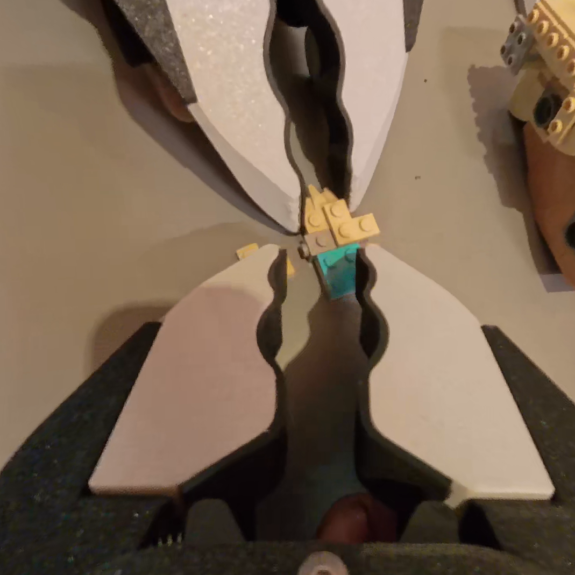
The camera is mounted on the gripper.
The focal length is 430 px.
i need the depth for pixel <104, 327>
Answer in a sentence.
The estimated depth of pixel <104, 327> from the camera is 151 mm.

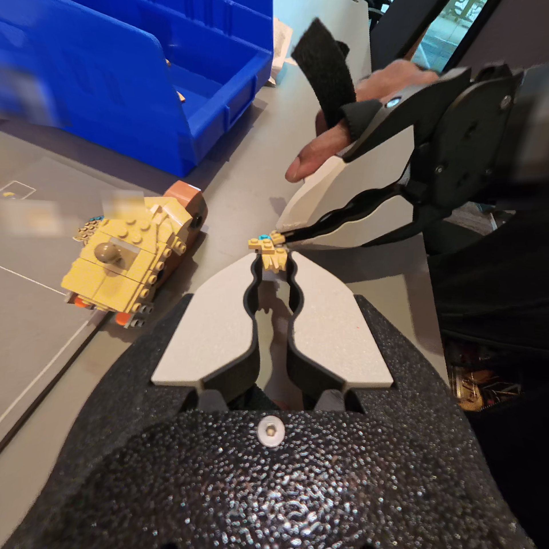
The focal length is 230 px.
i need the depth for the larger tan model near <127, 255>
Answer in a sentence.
The estimated depth of the larger tan model near <127, 255> from the camera is 119 mm.

